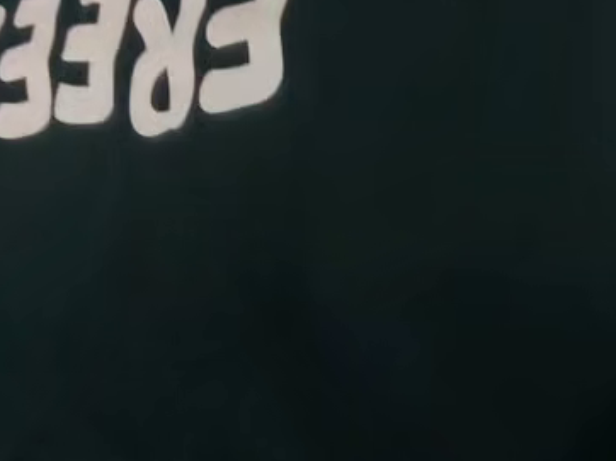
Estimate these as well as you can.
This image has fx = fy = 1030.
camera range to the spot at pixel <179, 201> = 32.1 centimeters
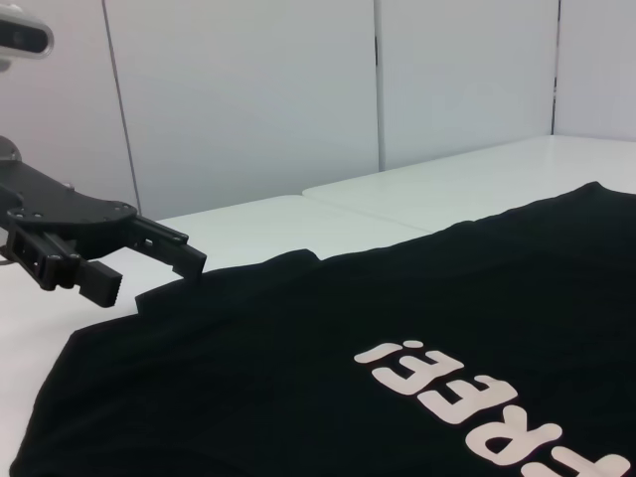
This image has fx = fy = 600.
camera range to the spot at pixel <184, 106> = 84.4 centimeters
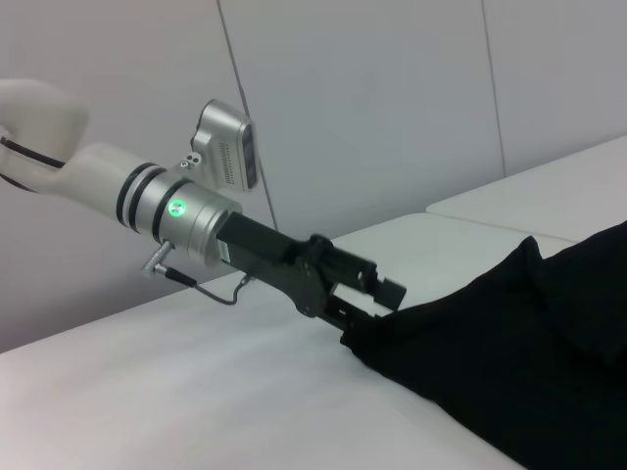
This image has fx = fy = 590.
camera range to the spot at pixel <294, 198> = 87.1 centimeters
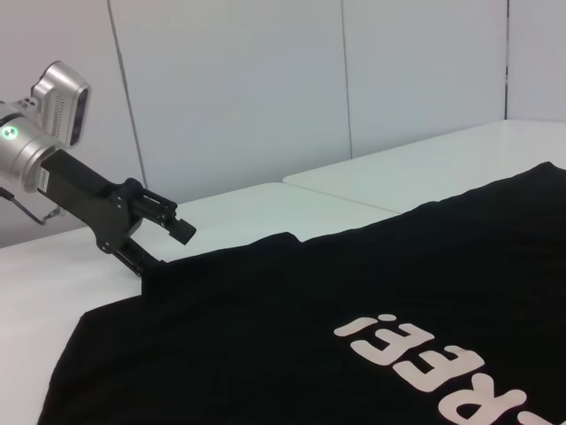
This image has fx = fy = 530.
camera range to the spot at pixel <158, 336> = 42.0 centimeters
